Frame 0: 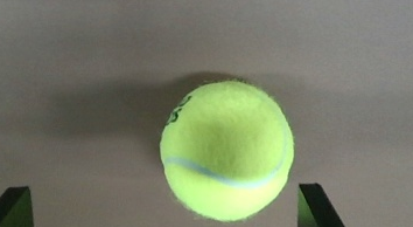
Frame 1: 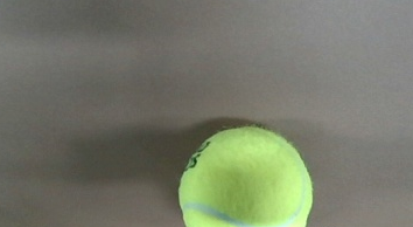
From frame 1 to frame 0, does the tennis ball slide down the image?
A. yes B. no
B. no
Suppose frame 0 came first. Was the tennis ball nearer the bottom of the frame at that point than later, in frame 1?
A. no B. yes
A. no
